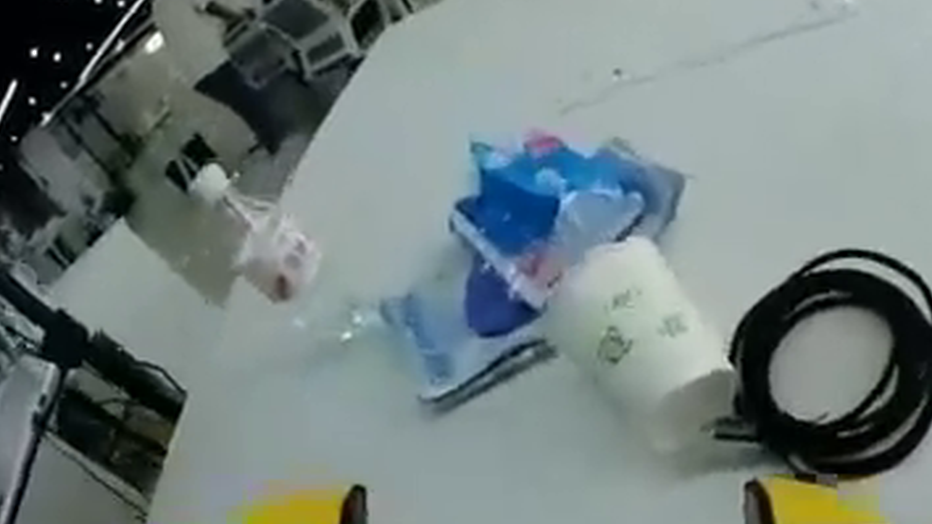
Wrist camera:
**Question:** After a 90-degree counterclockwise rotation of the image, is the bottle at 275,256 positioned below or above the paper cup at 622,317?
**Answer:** Below.

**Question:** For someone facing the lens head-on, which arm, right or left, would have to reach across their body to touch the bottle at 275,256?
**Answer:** Left.

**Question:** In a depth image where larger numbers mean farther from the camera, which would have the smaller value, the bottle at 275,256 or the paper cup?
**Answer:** The paper cup.

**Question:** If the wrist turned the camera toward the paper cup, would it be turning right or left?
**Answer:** Right.

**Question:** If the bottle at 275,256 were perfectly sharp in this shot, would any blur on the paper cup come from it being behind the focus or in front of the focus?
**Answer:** In front of the focus.

